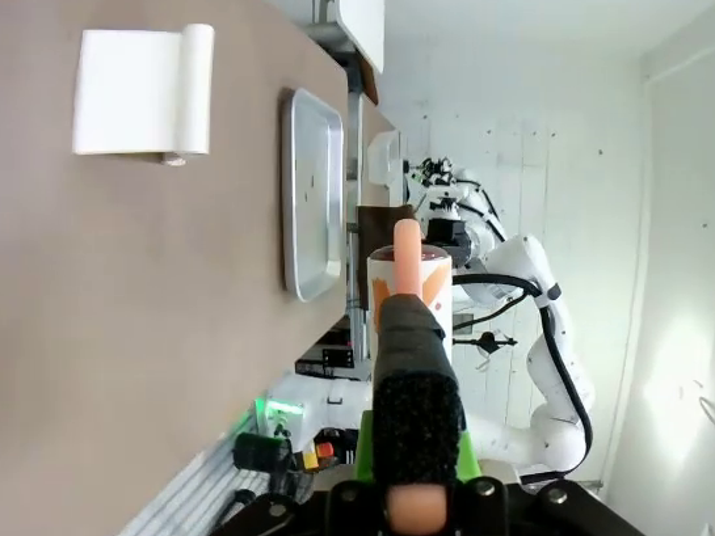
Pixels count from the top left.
What distance is the spot at 625,113 from the camera at?

3.65 m

I wonder if the spot at 676,309 is further away from the camera than the spot at 541,150. Yes or no?

No

Where along the depth axis is the spot at 677,298, counting from the camera?

3.06 m

